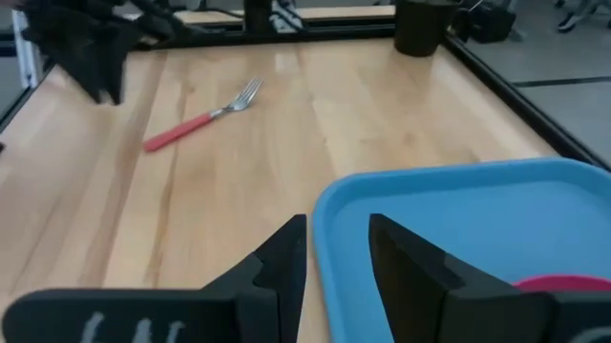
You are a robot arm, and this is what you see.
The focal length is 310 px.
Question: After a 10 inches push forward along its pointing axis, is the end effector still shy of the fork located at (202, 121)?
[A] Yes
[B] No
Answer: A

Question: how much do we shift the wrist sideways to center the fingers on the fork located at (202, 121)
[A] right: 5.9 inches
[B] left: 5.9 inches
Answer: B

